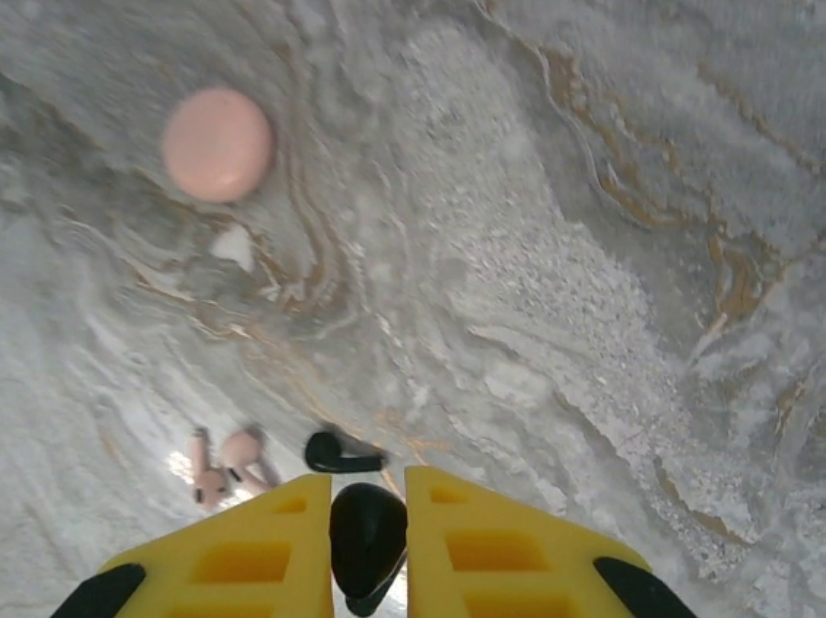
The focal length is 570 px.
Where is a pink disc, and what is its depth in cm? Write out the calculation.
Position in the image: (218, 145)
Edge pixels: (193, 196), (243, 96)
Apparent size = √((243 - 193)² + (196 - 96)²) = 112 px
Physical size ≈ 4.8 cm
Distance from the camera = focal length × physical size / apparent size = 570 × 4.8 / 112 = 24.4 cm
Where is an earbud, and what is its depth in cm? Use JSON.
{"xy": [324, 449], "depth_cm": 23.0}
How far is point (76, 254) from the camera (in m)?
0.28
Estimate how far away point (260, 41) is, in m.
0.26
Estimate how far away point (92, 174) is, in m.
0.28
